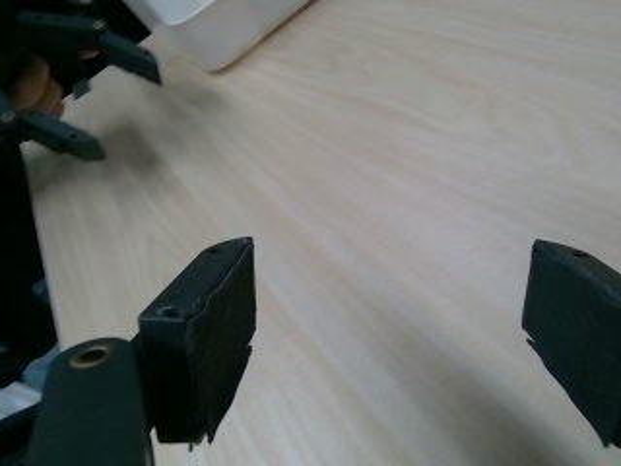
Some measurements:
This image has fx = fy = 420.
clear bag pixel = Not visible
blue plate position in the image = Not in the image
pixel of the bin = (x=220, y=24)
